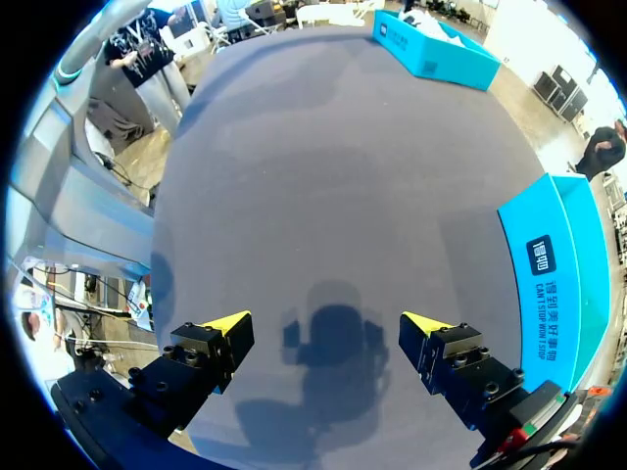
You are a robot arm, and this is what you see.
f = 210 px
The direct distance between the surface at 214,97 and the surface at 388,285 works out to 0.61 m.
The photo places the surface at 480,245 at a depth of 0.26 m.
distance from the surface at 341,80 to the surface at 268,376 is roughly 0.59 m
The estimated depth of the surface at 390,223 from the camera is 0.28 m.
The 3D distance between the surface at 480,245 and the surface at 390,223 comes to 0.16 m.
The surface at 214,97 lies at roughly 0.40 m from the camera.
